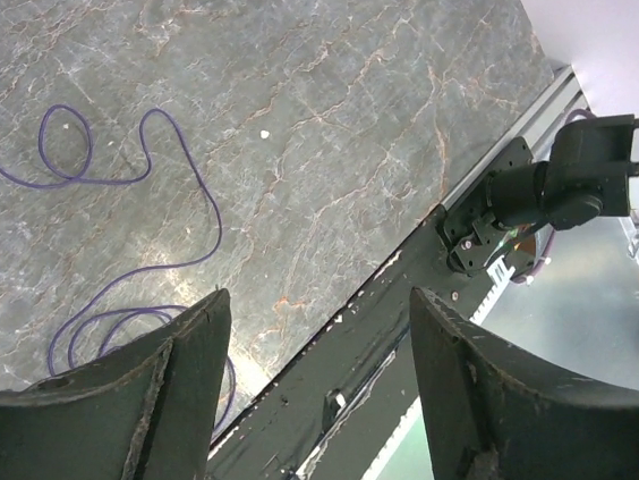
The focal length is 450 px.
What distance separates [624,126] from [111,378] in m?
0.432

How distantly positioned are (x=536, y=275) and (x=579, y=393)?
52.0cm

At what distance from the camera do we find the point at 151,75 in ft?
0.994

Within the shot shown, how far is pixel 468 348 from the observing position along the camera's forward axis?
0.303ft

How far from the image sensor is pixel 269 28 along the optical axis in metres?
0.361

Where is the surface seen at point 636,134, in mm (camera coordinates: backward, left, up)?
(-367, -267, 89)

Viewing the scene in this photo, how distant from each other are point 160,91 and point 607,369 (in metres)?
0.655

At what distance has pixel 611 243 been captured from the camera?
65.1cm

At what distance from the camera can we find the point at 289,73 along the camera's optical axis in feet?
1.203

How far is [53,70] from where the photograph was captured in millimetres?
270

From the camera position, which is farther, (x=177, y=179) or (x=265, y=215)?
(x=265, y=215)

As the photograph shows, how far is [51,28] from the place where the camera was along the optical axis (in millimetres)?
272

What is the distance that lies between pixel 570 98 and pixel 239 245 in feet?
1.859

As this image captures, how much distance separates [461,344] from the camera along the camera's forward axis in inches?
3.75

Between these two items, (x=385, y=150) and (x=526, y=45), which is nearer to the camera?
(x=385, y=150)

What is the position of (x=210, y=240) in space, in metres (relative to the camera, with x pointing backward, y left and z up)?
(-0.313, 0.077, 0.000)

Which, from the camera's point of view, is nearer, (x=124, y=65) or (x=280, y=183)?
(x=124, y=65)
